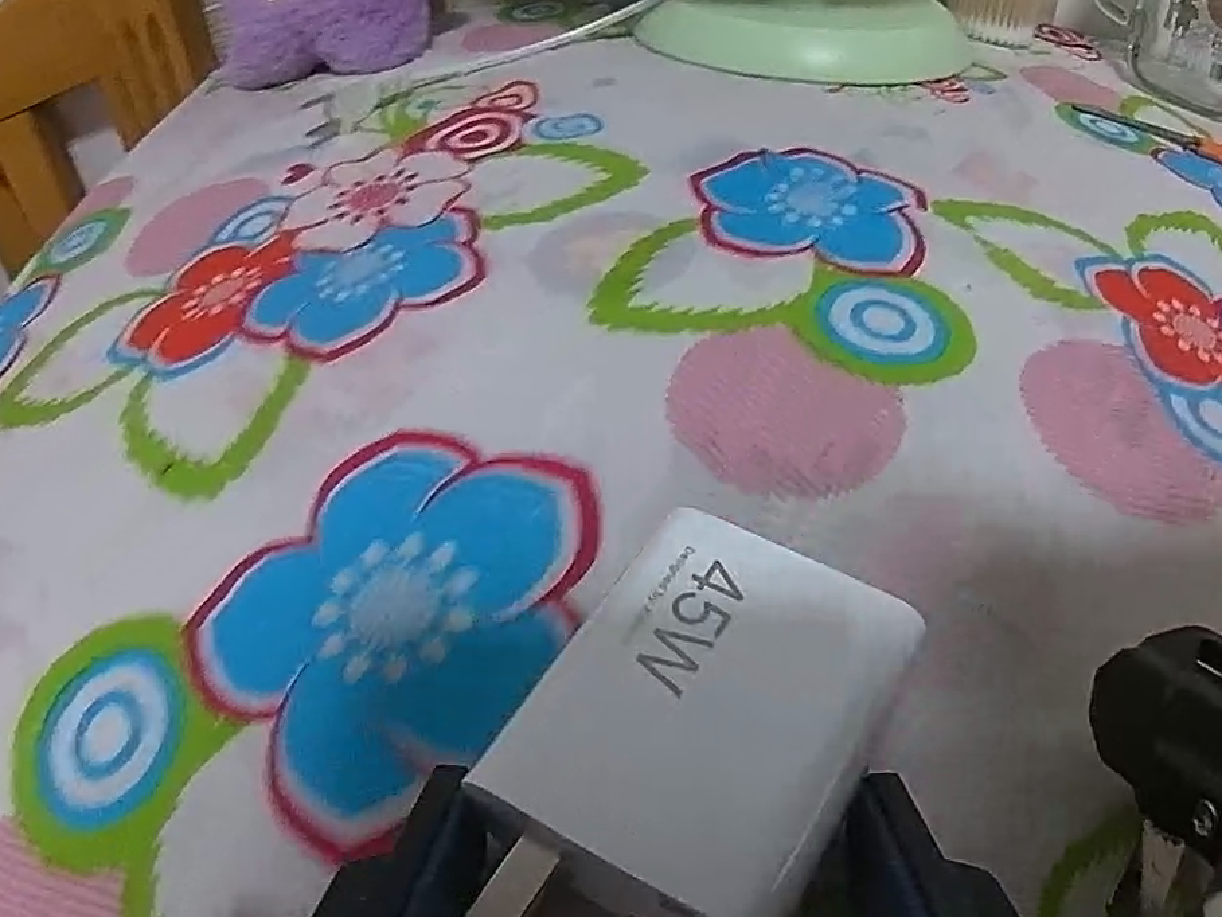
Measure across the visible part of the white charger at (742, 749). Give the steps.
True size ≈ 4.4 cm
Edges: (563, 652), (845, 805)
Apparent size = sqrt((845 - 563)^2 + (805 - 652)^2) = 321 px
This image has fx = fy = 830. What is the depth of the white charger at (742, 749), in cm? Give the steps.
Depth = focal length * true size / apparent size = 830 * 4.4 / 321 = 11.4 cm
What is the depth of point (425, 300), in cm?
20.9
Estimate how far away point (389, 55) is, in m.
0.337
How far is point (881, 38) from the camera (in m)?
0.304
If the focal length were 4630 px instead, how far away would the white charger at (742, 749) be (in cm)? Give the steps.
Depth = focal length * true size / apparent size = 4630 * 4.4 / 321 = 63.5 cm
